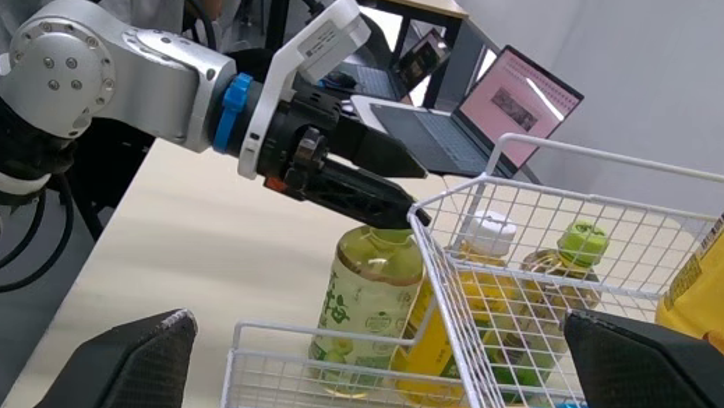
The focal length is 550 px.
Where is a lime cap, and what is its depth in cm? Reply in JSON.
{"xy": [582, 245], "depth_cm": 35.1}
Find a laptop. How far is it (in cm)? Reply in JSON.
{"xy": [516, 97], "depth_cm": 117.2}
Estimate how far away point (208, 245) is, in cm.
50.4
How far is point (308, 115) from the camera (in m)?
0.314
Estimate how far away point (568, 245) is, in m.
0.358
